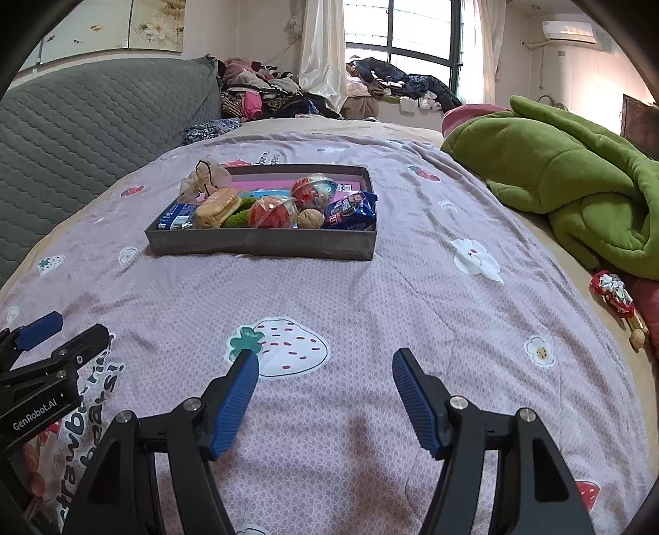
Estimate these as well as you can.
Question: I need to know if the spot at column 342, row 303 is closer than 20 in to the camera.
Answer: yes

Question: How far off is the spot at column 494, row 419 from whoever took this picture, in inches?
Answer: Estimated at 2.6 in.

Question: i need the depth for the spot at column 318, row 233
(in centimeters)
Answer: Roughly 25.9 cm.

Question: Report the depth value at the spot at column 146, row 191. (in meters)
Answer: Depth: 0.446 m.

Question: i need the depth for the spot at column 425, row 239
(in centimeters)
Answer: 30.6 cm or so.

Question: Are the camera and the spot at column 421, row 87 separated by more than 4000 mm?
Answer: no

